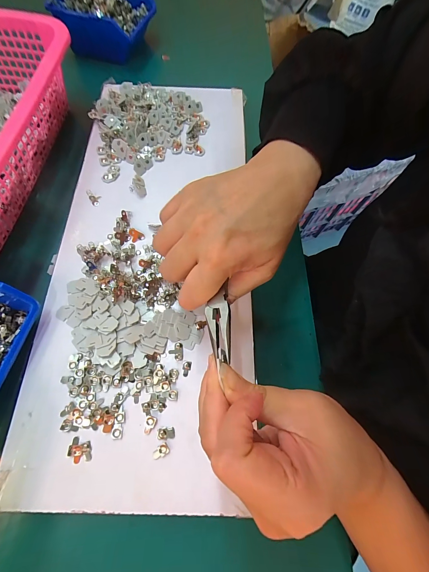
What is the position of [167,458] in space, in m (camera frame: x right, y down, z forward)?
(-0.038, 0.139, 0.207)

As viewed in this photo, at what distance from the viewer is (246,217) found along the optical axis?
16.8cm

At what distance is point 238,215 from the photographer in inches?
6.58

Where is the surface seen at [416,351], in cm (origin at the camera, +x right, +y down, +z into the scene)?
(13.1, 4.2, 16.9)

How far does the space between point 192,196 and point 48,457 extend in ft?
0.76

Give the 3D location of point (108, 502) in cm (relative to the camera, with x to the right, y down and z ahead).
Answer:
(-8.0, 16.4, 19.4)

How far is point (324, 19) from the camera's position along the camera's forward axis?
1316 mm

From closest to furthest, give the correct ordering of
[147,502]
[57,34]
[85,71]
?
[147,502]
[57,34]
[85,71]

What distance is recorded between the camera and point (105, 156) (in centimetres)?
31.5

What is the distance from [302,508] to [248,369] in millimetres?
118

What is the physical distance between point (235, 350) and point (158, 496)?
0.13m

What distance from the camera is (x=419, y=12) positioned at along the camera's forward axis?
19.6 cm

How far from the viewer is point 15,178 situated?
0.884 ft

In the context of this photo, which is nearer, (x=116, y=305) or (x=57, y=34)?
(x=116, y=305)

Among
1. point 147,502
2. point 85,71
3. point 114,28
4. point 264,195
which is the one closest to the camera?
point 264,195

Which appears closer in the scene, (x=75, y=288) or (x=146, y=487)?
(x=146, y=487)

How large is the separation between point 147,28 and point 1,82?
0.848 feet

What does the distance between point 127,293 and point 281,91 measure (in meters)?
0.24

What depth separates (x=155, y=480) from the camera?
201 millimetres

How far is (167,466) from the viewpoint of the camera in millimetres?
205

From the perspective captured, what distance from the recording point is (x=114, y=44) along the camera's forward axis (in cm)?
38.6

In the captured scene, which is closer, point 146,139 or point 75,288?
point 75,288

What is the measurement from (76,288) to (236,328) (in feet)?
0.54
